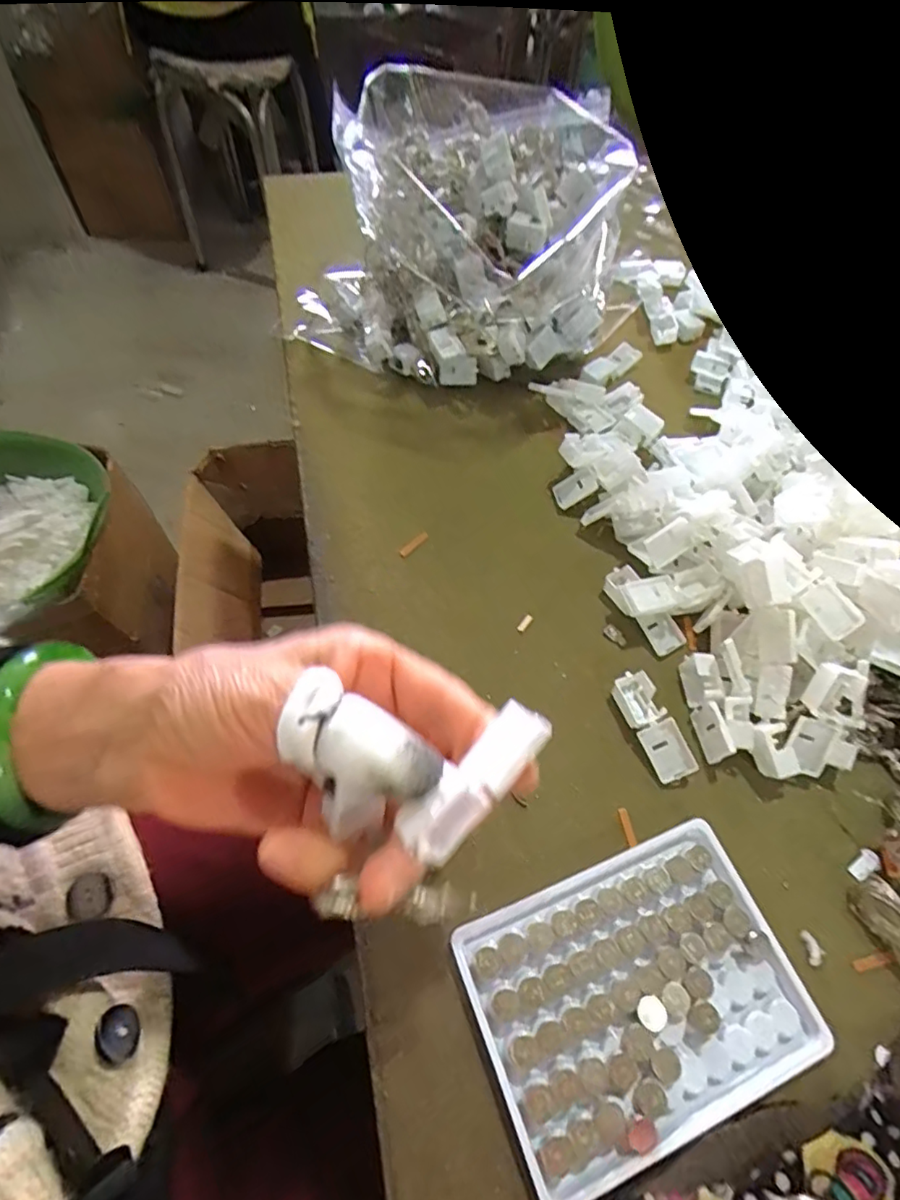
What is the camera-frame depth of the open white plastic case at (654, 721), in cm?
29.8
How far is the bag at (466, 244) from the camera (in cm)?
43.3
